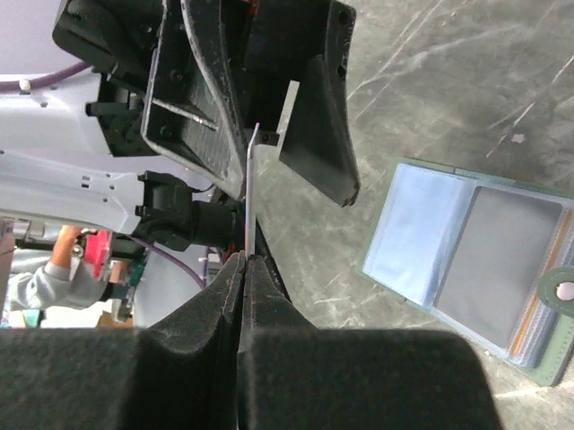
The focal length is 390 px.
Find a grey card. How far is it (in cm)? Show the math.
Position in the image: (512, 219)
Opposite edges: (471, 329), (521, 194)
Apparent size = sqrt((521 - 471)^2 + (329 - 194)^2) = 144 px
Real size ≈ 8.5 cm
Depth = focal length * real size / apparent size = 390 * 8.5 / 144 = 23.0 cm
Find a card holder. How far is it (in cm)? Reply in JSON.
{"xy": [549, 329], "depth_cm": 20.7}
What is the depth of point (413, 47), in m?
0.335
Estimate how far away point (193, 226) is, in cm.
51.7
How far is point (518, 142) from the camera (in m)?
0.244
